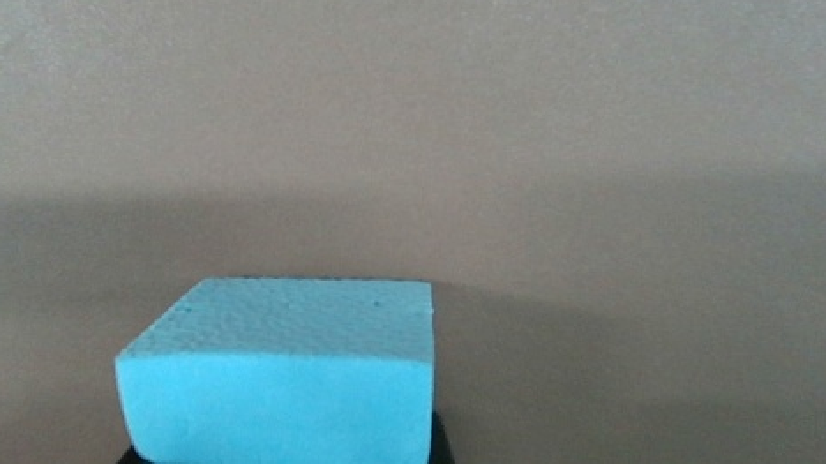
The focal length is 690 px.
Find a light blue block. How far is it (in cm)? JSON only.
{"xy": [276, 394], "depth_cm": 12.2}
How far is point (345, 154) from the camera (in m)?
0.174
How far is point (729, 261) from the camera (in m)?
0.171
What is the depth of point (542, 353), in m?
0.179
